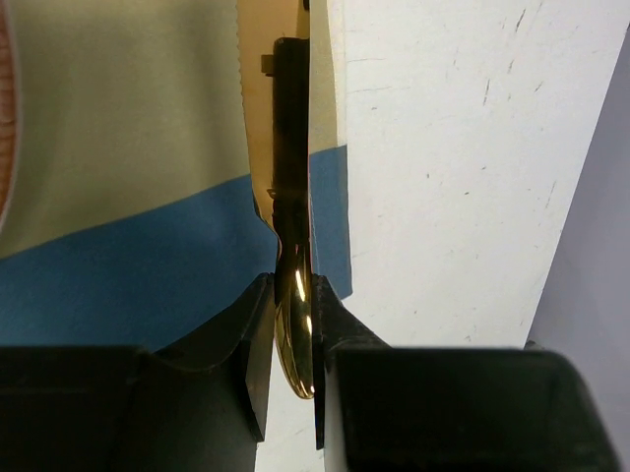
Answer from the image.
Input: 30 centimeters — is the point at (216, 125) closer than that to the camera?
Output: yes
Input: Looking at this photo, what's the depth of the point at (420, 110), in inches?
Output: It's about 8.4 inches away.
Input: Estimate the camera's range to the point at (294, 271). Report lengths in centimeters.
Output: I'd say 14.0 centimeters.
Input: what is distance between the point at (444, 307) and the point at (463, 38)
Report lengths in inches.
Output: Around 8.2 inches, point to point.
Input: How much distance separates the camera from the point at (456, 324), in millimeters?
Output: 356 millimeters, roughly.
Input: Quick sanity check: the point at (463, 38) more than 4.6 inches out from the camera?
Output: yes
